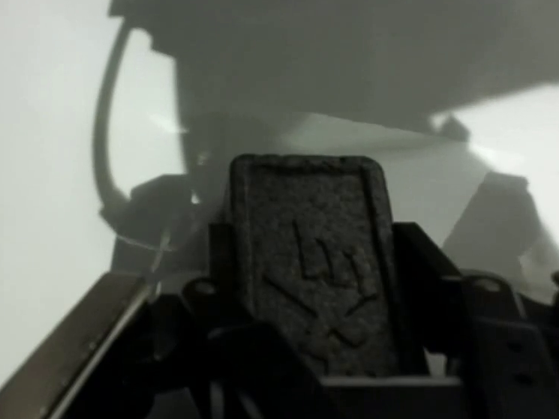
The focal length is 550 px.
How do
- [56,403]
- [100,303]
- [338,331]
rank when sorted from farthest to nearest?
[338,331] > [100,303] > [56,403]

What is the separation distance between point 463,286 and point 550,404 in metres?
0.044

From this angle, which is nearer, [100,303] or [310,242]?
[100,303]

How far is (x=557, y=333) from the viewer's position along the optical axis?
0.403 ft

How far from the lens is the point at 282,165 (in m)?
0.171

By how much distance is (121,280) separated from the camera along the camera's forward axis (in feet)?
0.391

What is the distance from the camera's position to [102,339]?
0.329 feet

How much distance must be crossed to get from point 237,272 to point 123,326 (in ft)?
0.149

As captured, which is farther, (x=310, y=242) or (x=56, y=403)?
(x=310, y=242)

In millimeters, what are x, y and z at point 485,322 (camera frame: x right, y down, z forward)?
(39, 21, 110)

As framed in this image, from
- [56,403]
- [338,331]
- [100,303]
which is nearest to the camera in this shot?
[56,403]

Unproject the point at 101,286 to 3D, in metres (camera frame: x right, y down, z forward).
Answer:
(-0.039, 0.017, 0.118)

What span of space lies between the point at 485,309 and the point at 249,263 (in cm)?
6.1

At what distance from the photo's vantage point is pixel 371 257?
16.0 cm

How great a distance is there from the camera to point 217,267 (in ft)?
0.440

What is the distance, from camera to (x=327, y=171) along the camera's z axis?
17.3 centimetres

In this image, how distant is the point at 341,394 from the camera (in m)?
0.096

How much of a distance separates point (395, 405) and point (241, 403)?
0.085ft

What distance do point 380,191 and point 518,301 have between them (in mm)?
57

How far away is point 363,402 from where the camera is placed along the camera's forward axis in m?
0.094

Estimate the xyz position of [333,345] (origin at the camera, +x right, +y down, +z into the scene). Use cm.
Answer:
(1.4, 3.5, 14.6)

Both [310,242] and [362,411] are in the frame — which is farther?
[310,242]

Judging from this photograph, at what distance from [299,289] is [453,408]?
0.206 feet
